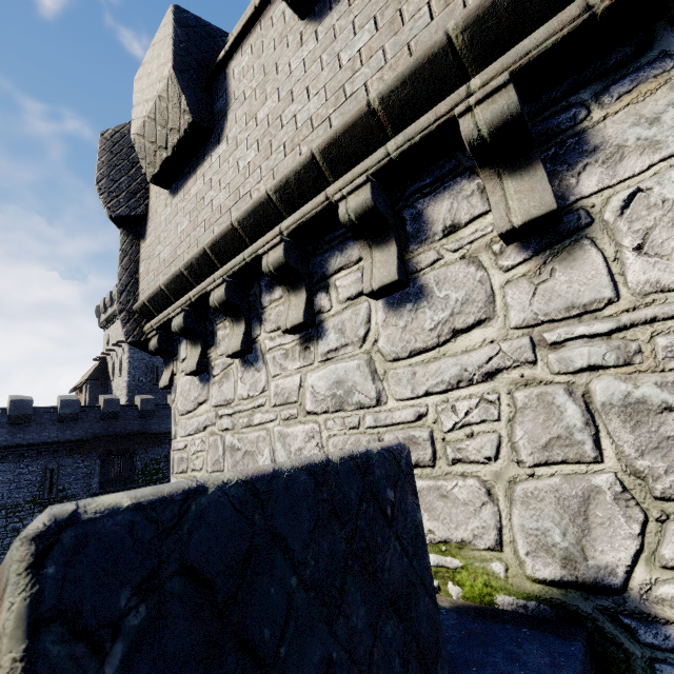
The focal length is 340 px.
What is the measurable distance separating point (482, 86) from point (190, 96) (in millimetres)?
3664

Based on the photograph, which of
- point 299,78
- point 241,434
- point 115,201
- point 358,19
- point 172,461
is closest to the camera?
point 358,19

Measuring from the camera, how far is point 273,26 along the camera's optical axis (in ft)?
11.8

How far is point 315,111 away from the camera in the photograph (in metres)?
2.93

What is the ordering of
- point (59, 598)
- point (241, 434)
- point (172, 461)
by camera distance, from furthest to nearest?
point (172, 461)
point (241, 434)
point (59, 598)

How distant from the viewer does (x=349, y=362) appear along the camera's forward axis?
283cm

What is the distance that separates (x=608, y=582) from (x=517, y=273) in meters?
1.63

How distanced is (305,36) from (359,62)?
3.21 ft

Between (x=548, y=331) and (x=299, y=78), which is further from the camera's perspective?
(x=299, y=78)

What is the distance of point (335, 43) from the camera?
9.39 feet

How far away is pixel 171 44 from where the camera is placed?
4.15 metres

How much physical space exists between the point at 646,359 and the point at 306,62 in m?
3.50

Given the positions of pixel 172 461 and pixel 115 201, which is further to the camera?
pixel 115 201

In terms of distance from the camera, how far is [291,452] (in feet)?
10.4

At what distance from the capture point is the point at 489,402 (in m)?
2.06

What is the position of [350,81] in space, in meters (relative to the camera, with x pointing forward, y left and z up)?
(2.68, -0.10, 2.03)

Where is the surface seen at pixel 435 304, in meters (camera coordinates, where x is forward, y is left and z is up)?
(2.37, -0.69, 0.23)

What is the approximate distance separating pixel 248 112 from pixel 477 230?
3.01m

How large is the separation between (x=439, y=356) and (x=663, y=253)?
123 cm

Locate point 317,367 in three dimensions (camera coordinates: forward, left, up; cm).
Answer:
(306, 18, -27)

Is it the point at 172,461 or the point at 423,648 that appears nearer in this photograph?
the point at 423,648

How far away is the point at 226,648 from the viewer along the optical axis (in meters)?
0.77

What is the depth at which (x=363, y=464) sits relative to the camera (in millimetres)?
1289
